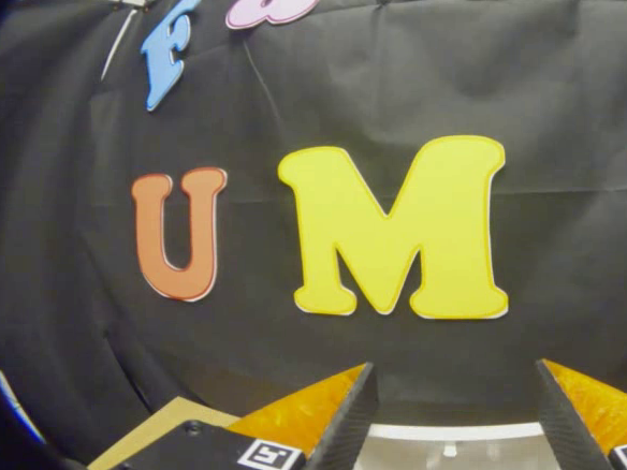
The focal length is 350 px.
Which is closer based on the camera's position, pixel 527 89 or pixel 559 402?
pixel 559 402

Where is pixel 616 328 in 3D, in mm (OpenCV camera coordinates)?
(419, 170, 334)

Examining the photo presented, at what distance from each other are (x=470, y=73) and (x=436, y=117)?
9.6cm

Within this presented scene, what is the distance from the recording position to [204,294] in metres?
0.672

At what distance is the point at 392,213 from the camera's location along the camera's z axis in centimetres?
49.0

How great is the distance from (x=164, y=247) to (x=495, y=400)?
2.403ft

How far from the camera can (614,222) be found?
12.92 inches

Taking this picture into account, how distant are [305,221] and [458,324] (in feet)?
0.991

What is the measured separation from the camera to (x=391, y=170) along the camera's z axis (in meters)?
0.485

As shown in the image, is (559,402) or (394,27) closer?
(559,402)

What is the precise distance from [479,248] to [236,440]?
17.31 inches

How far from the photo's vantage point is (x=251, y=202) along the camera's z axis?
60.5 centimetres

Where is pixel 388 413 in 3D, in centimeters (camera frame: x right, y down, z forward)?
(10.2, 37.0, 54.2)

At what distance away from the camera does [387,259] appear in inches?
19.84

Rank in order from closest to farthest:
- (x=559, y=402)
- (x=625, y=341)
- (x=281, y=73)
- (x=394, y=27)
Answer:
(x=559, y=402) < (x=625, y=341) < (x=394, y=27) < (x=281, y=73)

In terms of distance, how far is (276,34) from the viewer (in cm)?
56.4

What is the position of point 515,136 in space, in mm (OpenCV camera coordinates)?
(269, -158, 394)

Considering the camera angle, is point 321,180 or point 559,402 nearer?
point 559,402

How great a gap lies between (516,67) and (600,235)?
313 millimetres

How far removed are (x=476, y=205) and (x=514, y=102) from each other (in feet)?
0.602

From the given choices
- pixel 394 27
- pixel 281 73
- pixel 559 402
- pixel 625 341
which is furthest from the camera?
pixel 281 73

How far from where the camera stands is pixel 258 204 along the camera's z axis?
0.600 metres

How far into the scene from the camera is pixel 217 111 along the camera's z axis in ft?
2.069
